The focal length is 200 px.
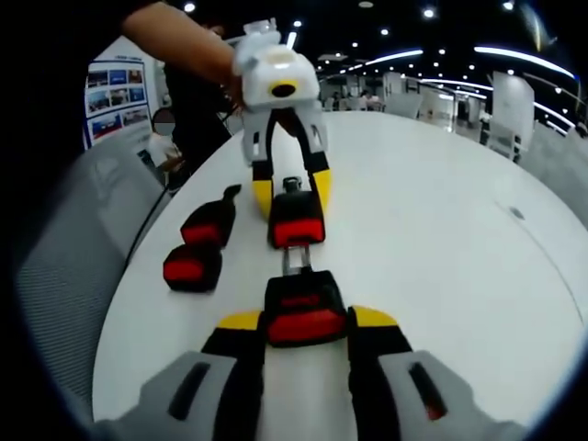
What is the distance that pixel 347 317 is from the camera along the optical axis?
10.0 cm

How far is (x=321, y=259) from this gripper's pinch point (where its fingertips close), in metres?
0.06

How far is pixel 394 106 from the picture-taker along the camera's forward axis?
1.25 metres

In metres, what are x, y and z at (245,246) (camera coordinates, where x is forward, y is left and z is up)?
(0.195, 0.056, -0.023)

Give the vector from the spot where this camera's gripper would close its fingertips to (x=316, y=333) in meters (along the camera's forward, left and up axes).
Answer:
(-0.028, -0.005, 0.000)

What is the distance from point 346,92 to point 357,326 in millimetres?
6540

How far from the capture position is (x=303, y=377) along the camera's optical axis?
0.09 meters

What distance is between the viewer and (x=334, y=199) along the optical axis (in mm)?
252

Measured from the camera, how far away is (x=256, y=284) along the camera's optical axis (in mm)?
155

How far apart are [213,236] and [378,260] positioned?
0.16m

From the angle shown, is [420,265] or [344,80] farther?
[344,80]

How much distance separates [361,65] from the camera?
4.25 metres

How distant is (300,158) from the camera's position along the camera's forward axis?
40.8 cm

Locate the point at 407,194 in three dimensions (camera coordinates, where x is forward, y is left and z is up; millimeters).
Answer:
(251, -157, 44)

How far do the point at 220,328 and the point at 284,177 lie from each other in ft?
0.92

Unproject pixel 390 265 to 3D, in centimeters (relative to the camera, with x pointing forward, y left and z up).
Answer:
(15.7, -8.1, -3.6)

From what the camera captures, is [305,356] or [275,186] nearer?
[305,356]

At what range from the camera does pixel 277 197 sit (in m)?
0.21

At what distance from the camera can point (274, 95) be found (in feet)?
0.50

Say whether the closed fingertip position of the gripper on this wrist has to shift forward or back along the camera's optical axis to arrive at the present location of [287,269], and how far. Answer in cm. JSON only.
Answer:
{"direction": "forward", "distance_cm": 3.8}

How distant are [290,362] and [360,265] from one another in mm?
99

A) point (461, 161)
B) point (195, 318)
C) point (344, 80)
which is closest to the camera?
point (195, 318)

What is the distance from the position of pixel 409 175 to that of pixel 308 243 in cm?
24.8

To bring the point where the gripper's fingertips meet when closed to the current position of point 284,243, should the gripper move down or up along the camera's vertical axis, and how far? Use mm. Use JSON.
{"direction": "up", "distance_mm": 44}

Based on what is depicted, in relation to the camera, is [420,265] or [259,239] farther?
[259,239]

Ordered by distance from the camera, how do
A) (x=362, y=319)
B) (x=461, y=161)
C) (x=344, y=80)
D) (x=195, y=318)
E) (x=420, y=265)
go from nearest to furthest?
(x=362, y=319) → (x=195, y=318) → (x=420, y=265) → (x=461, y=161) → (x=344, y=80)

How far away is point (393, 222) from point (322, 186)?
91 millimetres
